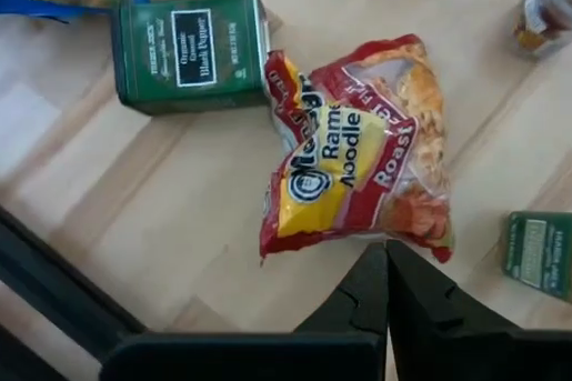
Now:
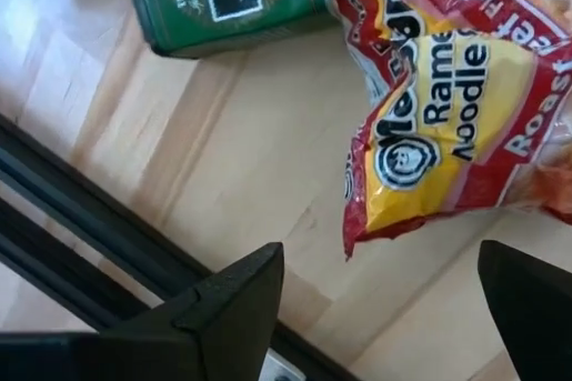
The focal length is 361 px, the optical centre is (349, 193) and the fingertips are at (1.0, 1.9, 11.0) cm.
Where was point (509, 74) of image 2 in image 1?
[374, 132]
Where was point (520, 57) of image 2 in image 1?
[380, 122]
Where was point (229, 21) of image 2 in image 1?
[189, 88]
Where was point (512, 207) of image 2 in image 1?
[382, 227]
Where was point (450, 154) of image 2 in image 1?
[339, 181]
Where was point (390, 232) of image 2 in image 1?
[296, 244]
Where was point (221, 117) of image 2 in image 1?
[163, 163]
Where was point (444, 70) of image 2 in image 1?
[335, 125]
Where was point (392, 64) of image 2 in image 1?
[303, 131]
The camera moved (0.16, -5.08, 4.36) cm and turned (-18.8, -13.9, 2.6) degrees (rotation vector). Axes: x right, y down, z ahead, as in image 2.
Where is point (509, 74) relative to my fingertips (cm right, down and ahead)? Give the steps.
Same point in image 1: (374, 132)
Lens distortion: small
Corrected for the turn = (374, 132) rotated by (18.8, 13.9, -2.6) degrees = (469, -13)
Parallax in y = -13 - 74 = -87 px
Pixels from centre = -13 - 193 = -206 px
Depth = (focal length * move down - pixels from centre * move ahead) / parallax = (361 * (-5.08) - (-206) * 4.36) / (-87) = (-1833.88 - (-898.16)) / (-87) = -935.72 / (-87) = 10.8 cm
Right of the camera = (x - centre x) * depth / focal length = (509 - 349) * 10.8 / 361 = 4.8 cm
Down from the camera = (y - centre y) * depth / focal length = (74 - 193) * 10.8 / 361 = -3.6 cm
Offset = (right, down, depth) - fingertips = (4.8, -3.6, 10.8) - (1.0, 1.9, 11.0) = (3.8, -5.5, -0.2) cm
Would closing now pinch that exact spot? no
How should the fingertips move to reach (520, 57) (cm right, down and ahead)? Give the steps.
Same point in image 1: (380, 122)
Lens distortion: small
Corrected for the turn = (380, 122) rotated by (18.8, 13.9, -2.6) degrees = (477, -28)
Parallax in y = -28 - 57 = -85 px
Pixels from centre = -28 - 193 = -221 px
Depth = (focal length * move down - pixels from centre * move ahead) / parallax = (361 * (-5.08) - (-221) * 4.36) / (-85) = (-1833.88 - (-963.56)) / (-85) = -870.32 / (-85) = 10.2 cm
Right of the camera = (x - centre x) * depth / focal length = (520 - 349) * 10.2 / 361 = 4.8 cm
Down from the camera = (y - centre y) * depth / focal length = (57 - 193) * 10.2 / 361 = -3.8 cm
Offset = (right, down, depth) - fingertips = (4.8, -3.8, 10.2) - (1.0, 1.9, 11.0) = (3.8, -5.7, -0.8) cm
Would closing now pinch that exact spot? no
